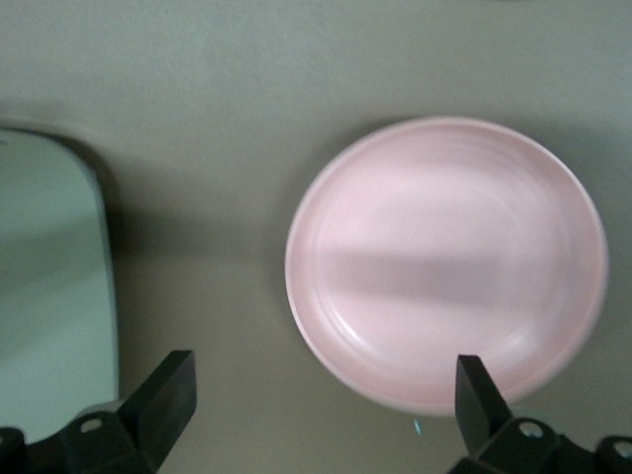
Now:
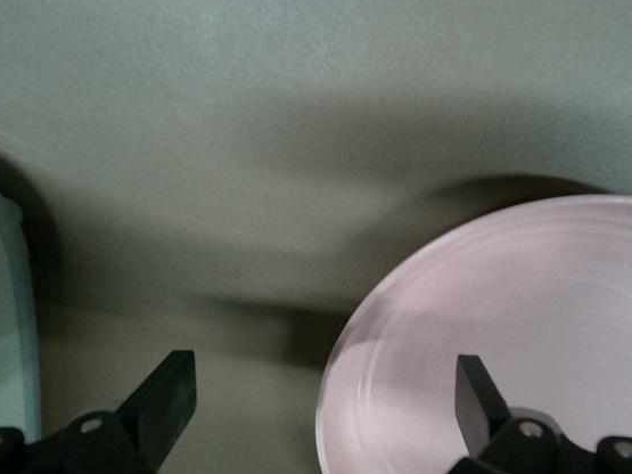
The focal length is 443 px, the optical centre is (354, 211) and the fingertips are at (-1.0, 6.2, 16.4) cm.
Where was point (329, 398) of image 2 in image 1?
[297, 300]
